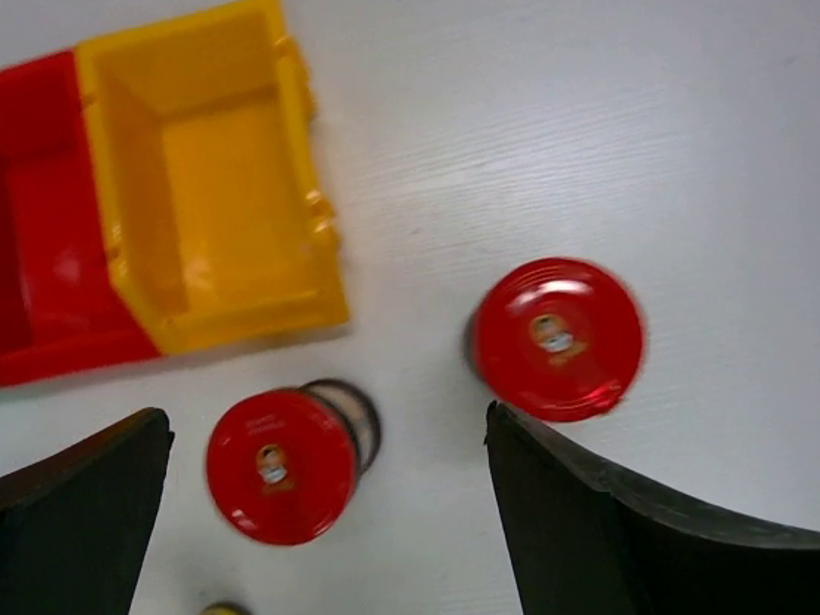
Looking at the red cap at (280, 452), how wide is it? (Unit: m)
roughly 0.064 meters
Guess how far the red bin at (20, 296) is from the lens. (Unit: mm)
roughly 402 millimeters
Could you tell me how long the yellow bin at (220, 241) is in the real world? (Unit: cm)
roughly 18.1 centimeters
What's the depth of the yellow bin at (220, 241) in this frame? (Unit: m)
roughly 0.388 meters
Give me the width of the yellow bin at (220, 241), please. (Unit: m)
roughly 0.118 meters
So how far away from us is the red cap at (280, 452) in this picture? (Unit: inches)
roughly 9.7 inches
